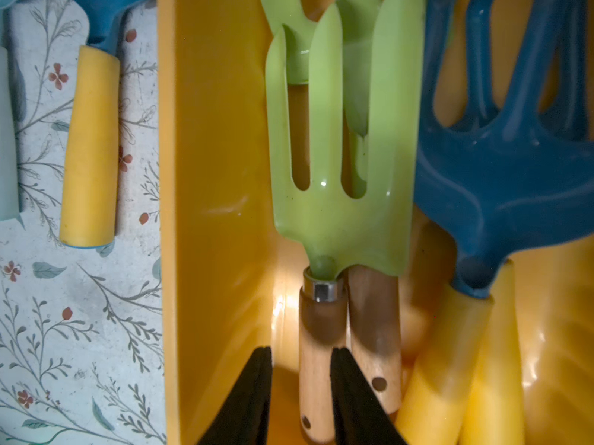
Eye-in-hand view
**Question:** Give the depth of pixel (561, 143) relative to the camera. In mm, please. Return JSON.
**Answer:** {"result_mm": 83}

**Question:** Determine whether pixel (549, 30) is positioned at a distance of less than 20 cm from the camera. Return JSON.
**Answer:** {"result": true}

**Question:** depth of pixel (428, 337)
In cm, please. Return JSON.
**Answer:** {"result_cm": 10.8}

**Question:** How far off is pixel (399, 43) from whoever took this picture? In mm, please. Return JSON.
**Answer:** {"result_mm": 76}

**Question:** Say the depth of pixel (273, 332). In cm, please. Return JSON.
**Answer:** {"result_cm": 15.0}

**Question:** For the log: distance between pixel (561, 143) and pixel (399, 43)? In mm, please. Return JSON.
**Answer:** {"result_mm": 65}

